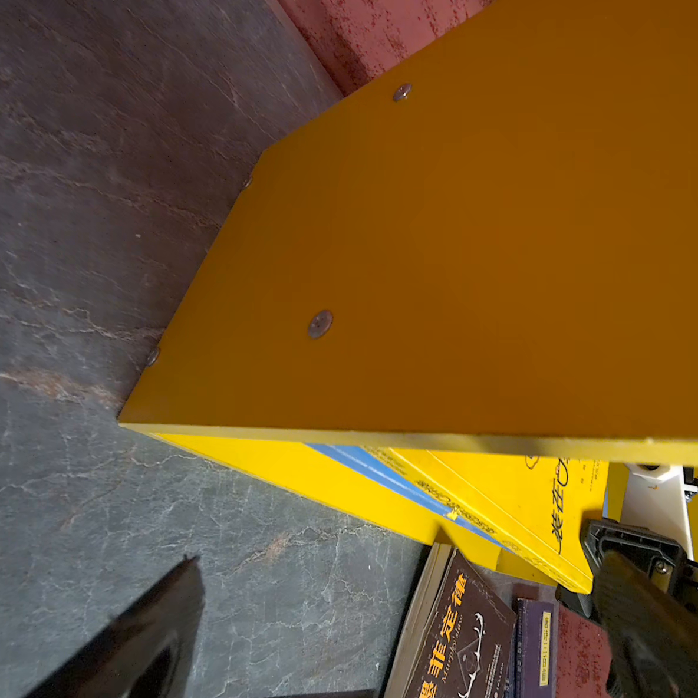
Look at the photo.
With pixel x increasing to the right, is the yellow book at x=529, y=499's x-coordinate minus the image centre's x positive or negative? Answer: positive
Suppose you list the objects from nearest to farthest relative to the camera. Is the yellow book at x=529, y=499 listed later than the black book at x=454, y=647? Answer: no
